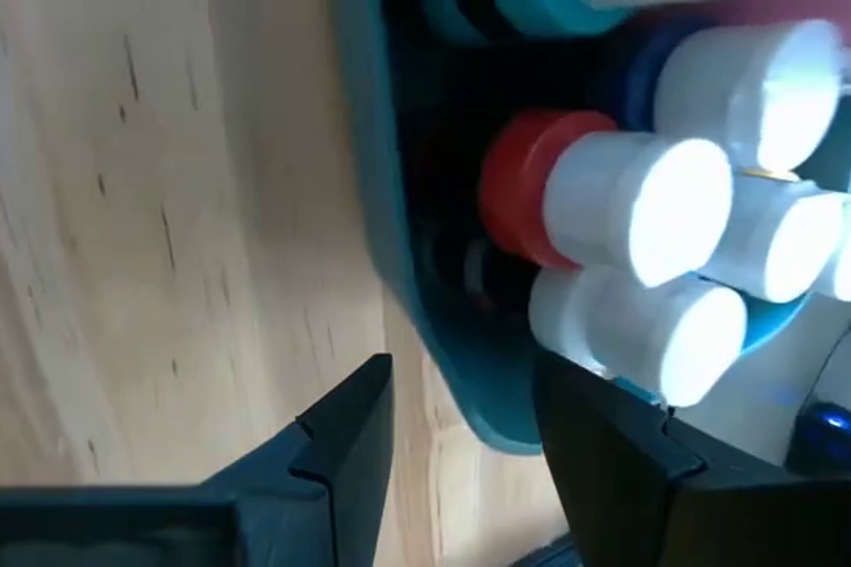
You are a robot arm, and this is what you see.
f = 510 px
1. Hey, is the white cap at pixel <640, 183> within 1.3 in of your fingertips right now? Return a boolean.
false
